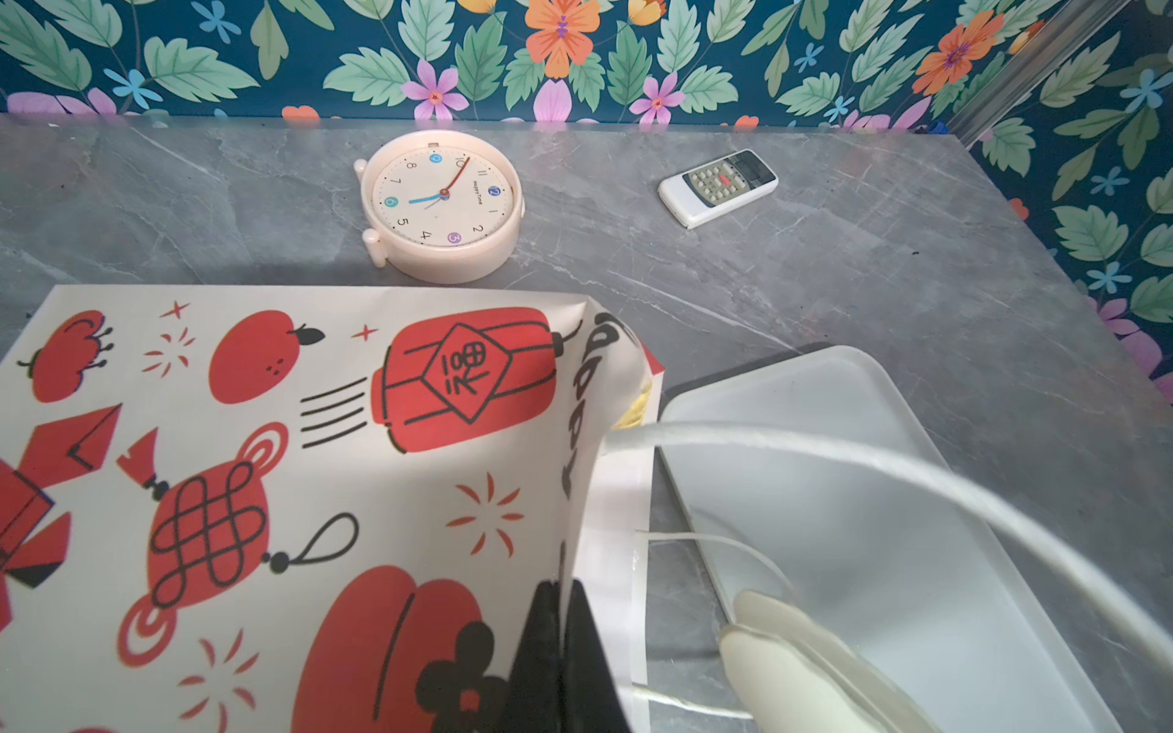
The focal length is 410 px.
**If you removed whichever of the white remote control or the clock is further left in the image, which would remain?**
The white remote control.

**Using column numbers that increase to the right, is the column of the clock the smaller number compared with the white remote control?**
Yes.

